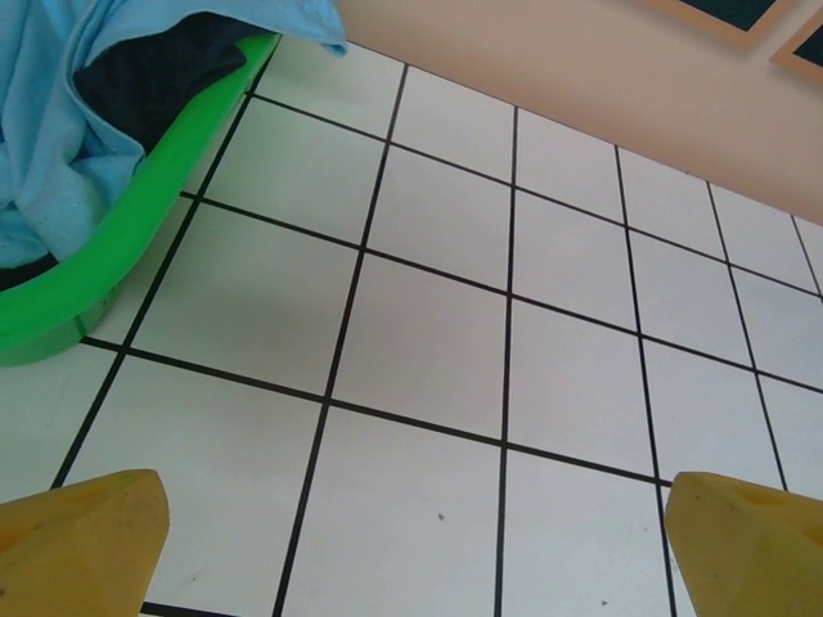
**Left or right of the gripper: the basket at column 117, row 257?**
Easy: left.

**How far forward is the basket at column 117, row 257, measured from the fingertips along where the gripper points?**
8 cm ahead.

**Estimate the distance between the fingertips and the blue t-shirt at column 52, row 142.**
I'd put it at 18 cm.

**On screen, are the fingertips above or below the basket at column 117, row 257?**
In the frame, the fingertips are below the basket at column 117, row 257.

